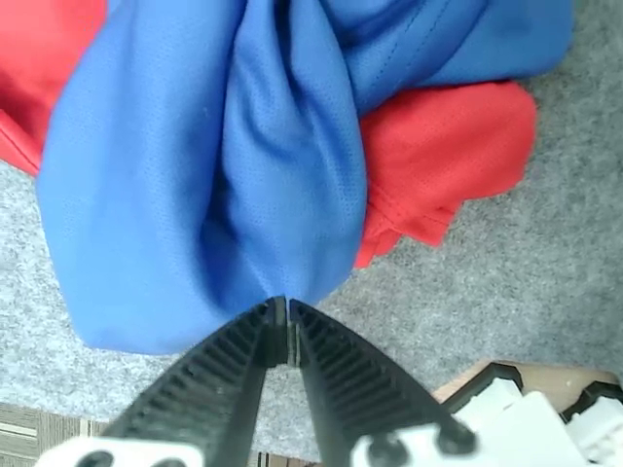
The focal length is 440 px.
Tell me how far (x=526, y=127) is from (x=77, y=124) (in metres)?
0.15

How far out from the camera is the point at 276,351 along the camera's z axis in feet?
0.39

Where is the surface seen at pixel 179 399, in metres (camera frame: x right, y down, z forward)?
(-0.026, 0.033, 0.089)

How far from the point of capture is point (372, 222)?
16.4 centimetres

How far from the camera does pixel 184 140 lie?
0.408 feet

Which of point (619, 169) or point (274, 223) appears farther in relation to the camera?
point (619, 169)

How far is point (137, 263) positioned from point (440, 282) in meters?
0.14

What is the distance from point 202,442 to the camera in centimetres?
7.8

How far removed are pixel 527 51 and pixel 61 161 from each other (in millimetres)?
160

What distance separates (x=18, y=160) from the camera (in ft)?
0.59

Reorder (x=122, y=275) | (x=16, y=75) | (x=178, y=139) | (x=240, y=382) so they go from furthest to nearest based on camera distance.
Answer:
(x=16, y=75)
(x=122, y=275)
(x=178, y=139)
(x=240, y=382)

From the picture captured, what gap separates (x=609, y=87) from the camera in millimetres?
181

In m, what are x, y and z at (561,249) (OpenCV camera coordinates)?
(0.117, 0.007, 0.205)

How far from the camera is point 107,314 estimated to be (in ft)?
0.52

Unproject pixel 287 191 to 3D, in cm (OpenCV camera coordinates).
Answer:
(-0.7, -1.4, 13.8)

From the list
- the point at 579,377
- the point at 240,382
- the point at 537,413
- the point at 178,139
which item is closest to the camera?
the point at 240,382

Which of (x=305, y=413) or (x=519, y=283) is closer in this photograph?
(x=519, y=283)

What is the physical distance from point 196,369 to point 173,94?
7.3 centimetres

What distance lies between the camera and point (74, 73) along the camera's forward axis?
0.451ft

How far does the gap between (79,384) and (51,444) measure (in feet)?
3.95

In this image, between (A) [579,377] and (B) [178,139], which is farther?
(A) [579,377]

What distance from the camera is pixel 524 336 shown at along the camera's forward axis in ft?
0.72
